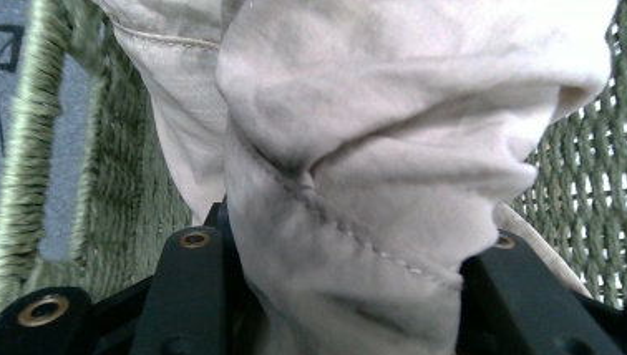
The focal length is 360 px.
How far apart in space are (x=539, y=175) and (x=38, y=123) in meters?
0.258

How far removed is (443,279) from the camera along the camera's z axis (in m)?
0.064

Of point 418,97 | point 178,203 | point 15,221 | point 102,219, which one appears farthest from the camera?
point 178,203

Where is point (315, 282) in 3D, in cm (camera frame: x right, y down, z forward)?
(0.0, 1.9, 6.3)

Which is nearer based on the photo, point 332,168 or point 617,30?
point 332,168

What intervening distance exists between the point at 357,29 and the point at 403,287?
44 mm

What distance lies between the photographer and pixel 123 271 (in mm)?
204

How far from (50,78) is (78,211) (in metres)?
0.056

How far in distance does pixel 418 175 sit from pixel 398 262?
0.015 metres

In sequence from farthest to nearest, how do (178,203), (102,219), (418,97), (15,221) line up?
(178,203) > (102,219) > (15,221) > (418,97)

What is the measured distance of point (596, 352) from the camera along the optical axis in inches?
2.04

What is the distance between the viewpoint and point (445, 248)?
0.064 m

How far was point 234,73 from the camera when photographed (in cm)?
6.6

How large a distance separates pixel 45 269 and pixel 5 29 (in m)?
1.026

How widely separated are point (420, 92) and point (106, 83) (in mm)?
163

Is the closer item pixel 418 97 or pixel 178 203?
pixel 418 97

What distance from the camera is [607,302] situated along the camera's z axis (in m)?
0.180

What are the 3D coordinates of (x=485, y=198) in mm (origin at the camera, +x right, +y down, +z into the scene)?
(31, 4, 65)

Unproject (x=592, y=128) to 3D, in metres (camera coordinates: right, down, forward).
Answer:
(0.148, -0.026, 0.194)

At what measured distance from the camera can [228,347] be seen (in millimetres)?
54

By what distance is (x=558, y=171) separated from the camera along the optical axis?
0.214 meters

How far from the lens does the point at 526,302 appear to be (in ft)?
0.200

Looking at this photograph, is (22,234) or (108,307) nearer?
(108,307)
